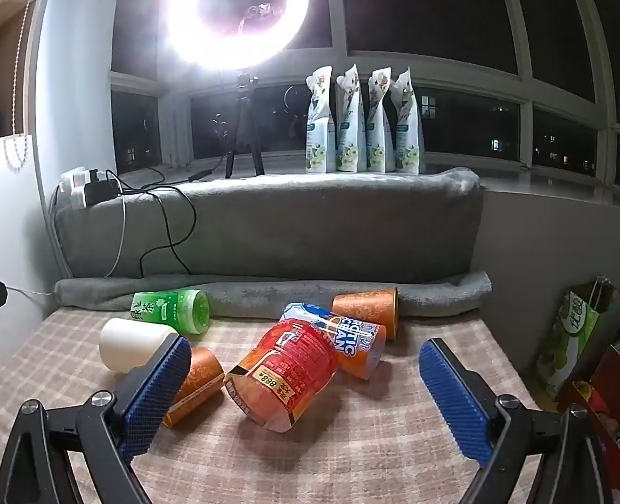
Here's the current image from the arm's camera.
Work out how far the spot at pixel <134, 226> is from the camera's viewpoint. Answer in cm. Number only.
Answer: 44.2
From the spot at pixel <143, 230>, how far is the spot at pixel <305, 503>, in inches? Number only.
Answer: 18.3
